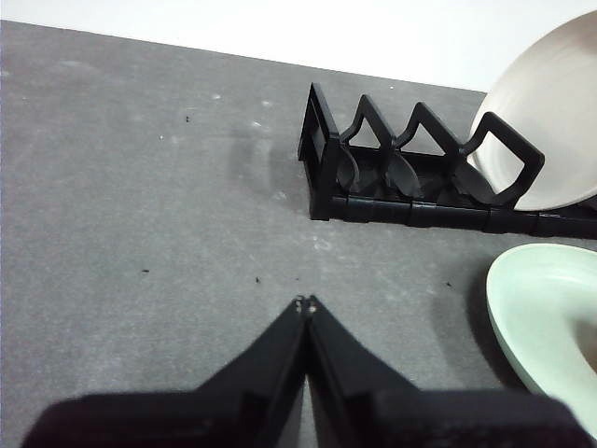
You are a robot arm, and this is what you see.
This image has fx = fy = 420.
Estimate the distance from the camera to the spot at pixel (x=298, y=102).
57.2 centimeters
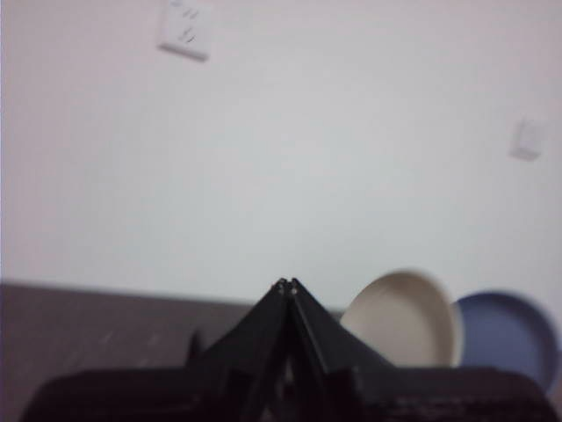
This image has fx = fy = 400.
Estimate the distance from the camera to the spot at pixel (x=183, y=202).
75.6 centimeters
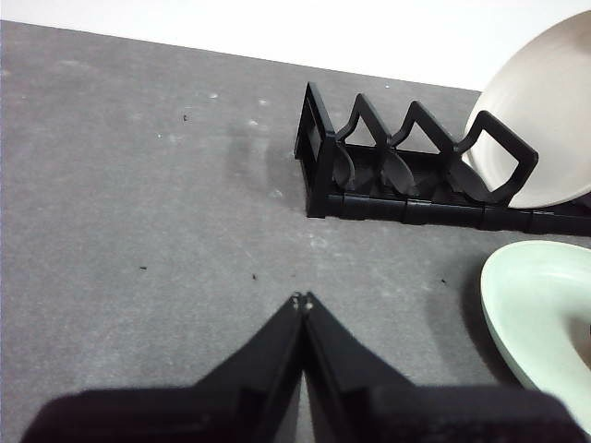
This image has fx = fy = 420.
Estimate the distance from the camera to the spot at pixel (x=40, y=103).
43.2 centimeters
